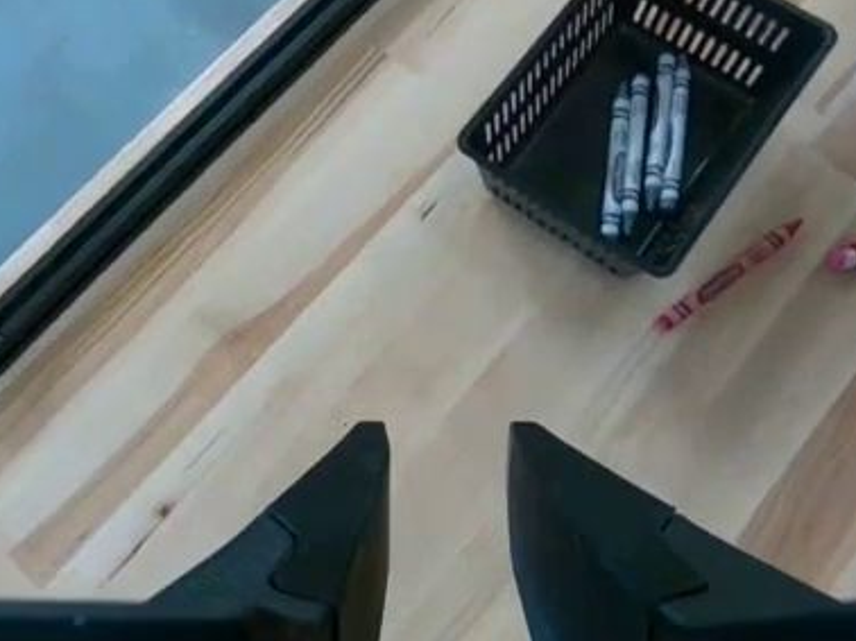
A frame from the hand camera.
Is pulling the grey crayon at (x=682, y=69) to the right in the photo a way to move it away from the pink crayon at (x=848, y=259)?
No
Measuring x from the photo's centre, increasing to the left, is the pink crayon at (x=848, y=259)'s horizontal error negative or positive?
Negative
